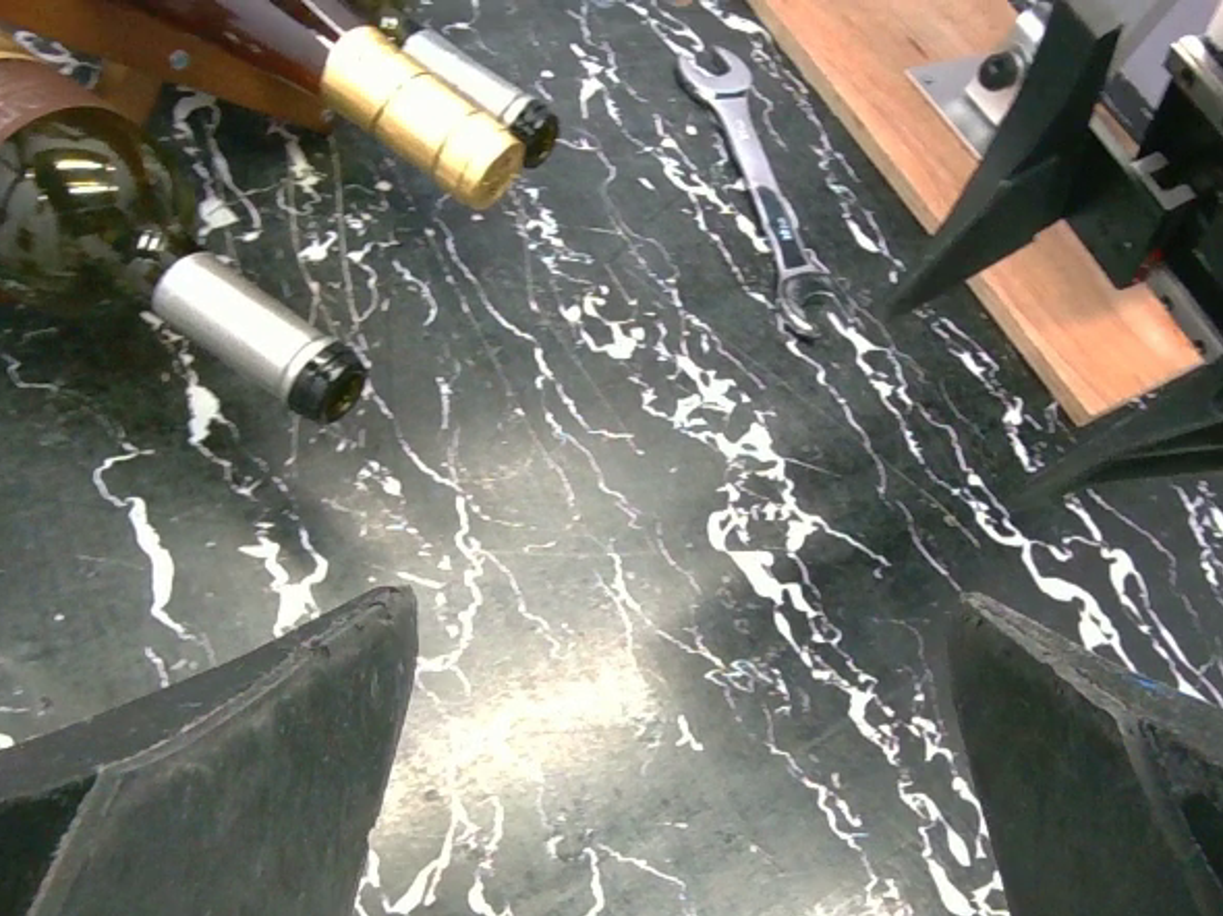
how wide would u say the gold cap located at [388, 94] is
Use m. ~0.027 m
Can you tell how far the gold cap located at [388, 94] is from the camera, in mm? ~287 mm
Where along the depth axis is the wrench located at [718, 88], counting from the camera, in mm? ~558 mm
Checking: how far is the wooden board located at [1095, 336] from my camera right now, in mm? ~543 mm
